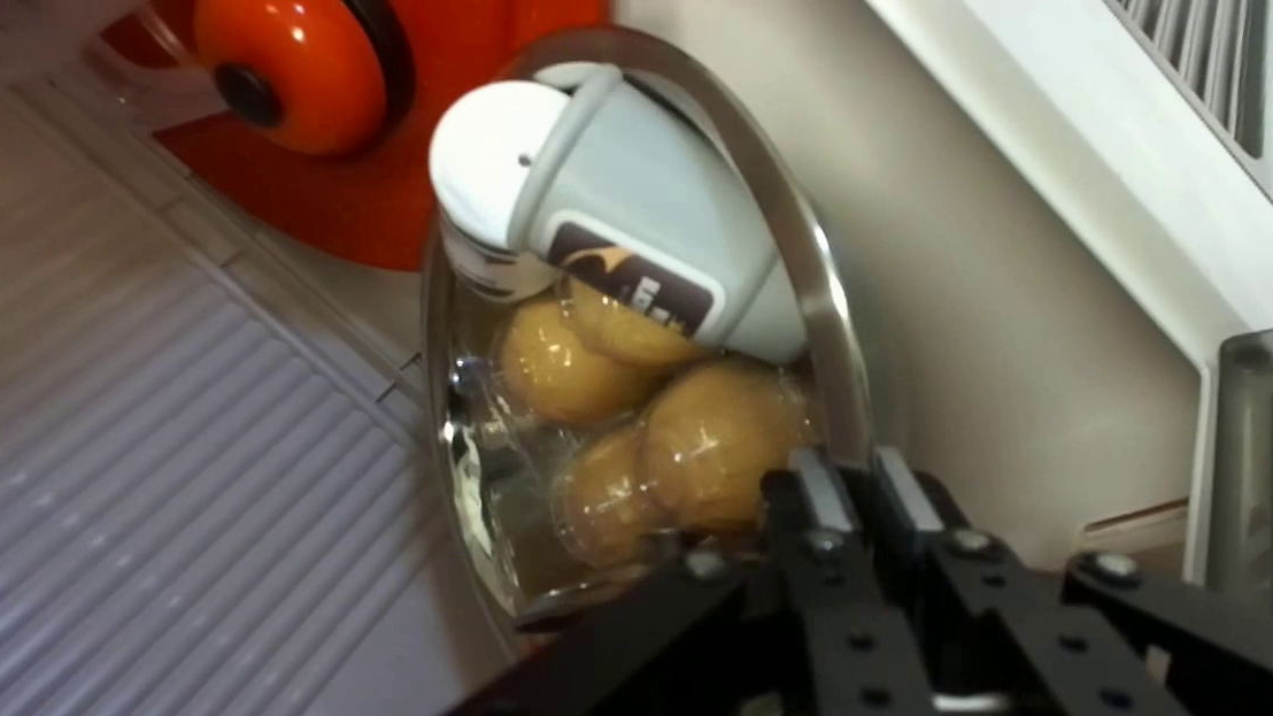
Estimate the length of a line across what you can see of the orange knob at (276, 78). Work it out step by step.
Actual span ≈ 5.6 cm
Endpoints: (214, 78), (384, 78)
Span in the image = 384 - 214 = 170 px
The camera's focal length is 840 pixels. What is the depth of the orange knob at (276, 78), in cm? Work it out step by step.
Distance from the camera = focal length × actual span / span in the image = 840 × 5.6 / 170 = 27.7 cm
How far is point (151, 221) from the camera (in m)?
0.404
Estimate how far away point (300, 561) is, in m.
0.392
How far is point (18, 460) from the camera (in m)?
0.351
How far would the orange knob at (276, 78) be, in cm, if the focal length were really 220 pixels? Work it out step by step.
Distance from the camera = focal length × actual span / span in the image = 220 × 5.6 / 170 = 7.2 cm
